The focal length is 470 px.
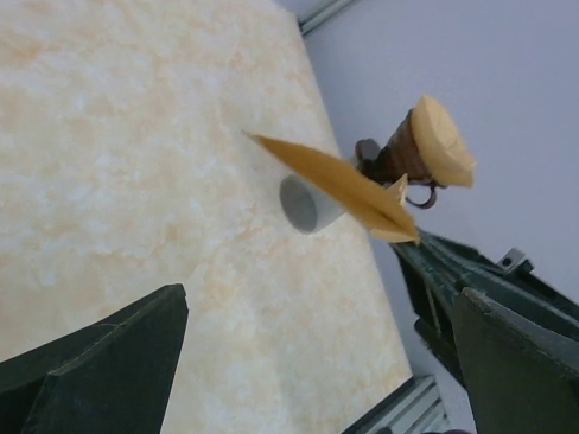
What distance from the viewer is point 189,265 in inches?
18.96

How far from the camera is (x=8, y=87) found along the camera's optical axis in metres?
0.401

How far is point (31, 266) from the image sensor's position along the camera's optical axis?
36.1 centimetres

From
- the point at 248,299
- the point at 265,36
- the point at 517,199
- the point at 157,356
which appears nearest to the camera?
the point at 157,356

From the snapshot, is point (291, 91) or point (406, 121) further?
point (291, 91)

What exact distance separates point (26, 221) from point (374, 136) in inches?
25.27

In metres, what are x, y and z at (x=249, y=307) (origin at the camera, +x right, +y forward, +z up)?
(-0.045, 0.528, -0.104)

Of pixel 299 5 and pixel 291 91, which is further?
pixel 299 5

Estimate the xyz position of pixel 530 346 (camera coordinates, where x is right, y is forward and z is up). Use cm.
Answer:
(4.9, 9.0, -2.6)

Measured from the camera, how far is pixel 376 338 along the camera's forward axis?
0.723 metres

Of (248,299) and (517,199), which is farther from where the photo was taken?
(517,199)

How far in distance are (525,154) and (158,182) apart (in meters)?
0.568

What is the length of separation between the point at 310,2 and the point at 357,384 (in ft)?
2.302

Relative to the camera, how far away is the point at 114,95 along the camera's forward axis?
487mm

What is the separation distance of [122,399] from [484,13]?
840 millimetres

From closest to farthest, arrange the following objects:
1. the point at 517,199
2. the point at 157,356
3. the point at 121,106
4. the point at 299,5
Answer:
the point at 157,356
the point at 121,106
the point at 517,199
the point at 299,5

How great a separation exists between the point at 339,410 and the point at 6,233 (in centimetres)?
43.5

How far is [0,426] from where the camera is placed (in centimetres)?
6.5

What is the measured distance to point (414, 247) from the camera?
22.1 centimetres

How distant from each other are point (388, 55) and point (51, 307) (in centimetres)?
72.1

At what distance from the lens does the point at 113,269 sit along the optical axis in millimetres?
413

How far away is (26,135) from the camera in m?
0.397

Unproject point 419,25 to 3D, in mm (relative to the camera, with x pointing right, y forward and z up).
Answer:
(232, 827, 340)
